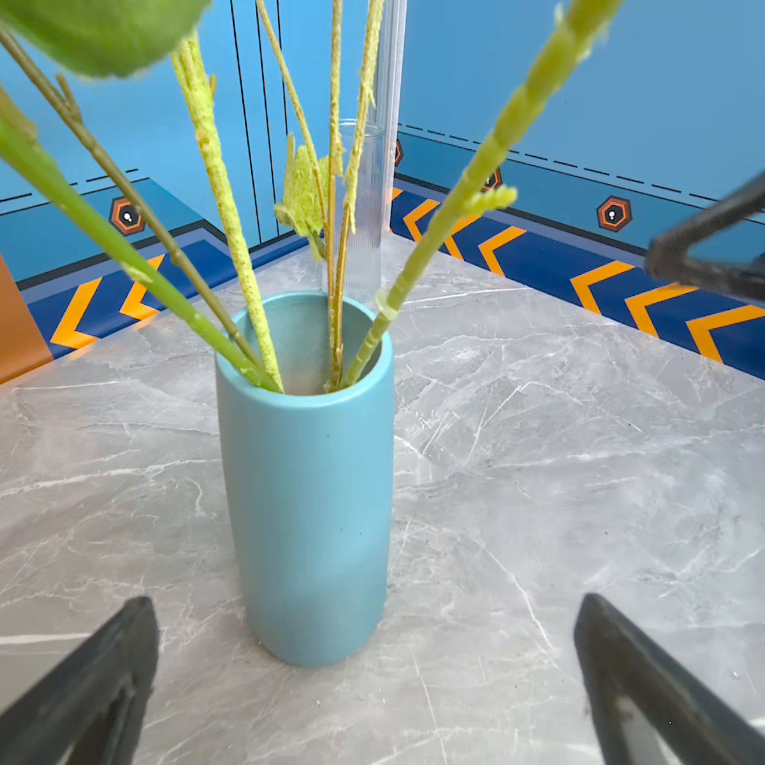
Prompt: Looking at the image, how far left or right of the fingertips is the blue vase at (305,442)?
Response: left by 22 mm

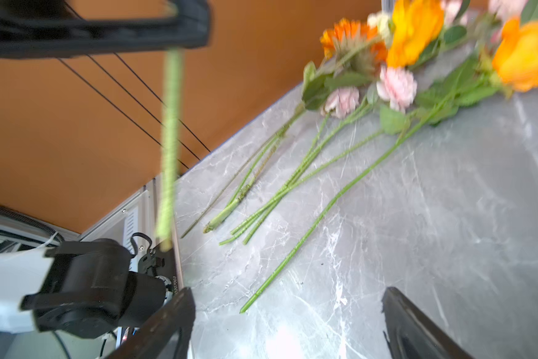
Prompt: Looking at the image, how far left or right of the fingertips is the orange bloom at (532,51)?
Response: right by 281 mm

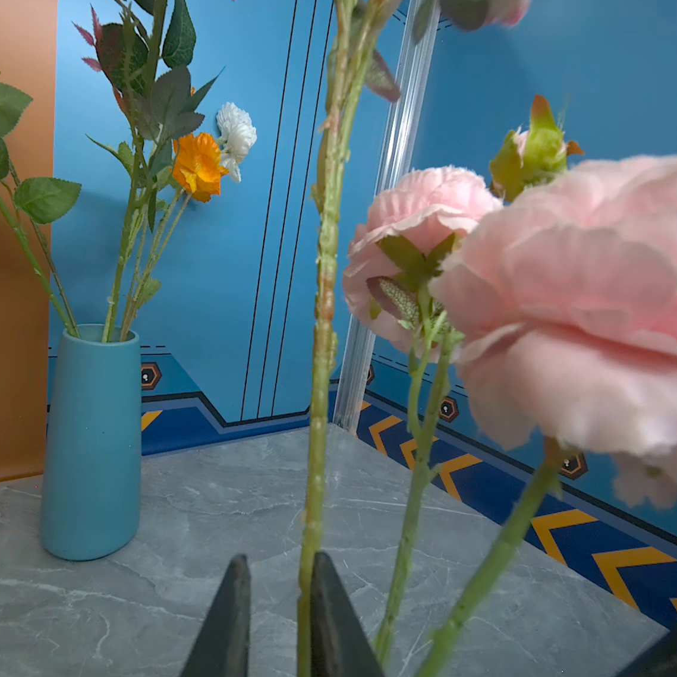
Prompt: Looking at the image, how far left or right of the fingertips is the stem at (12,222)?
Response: left by 213 mm

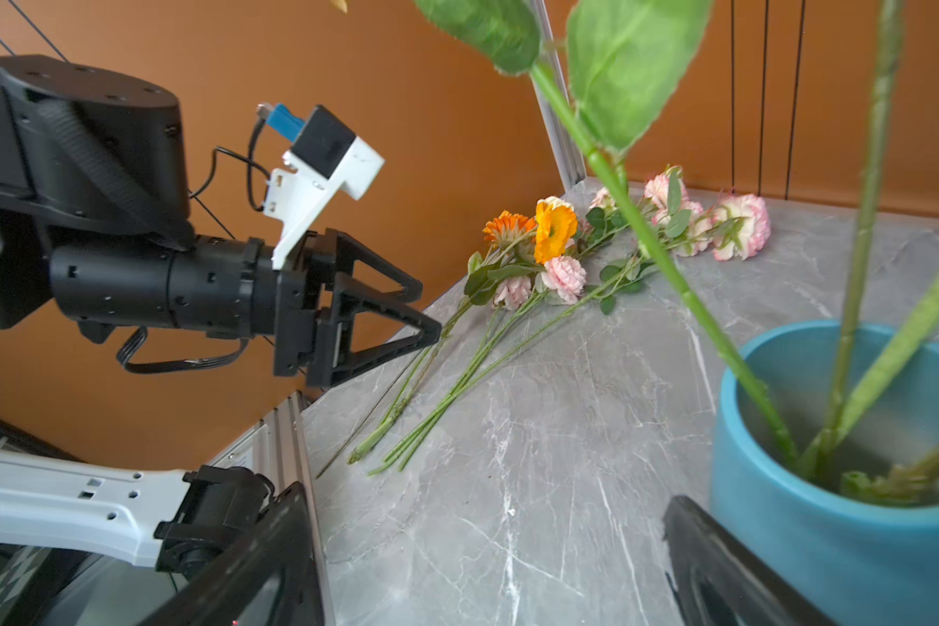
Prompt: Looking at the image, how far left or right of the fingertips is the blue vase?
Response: right by 117 mm

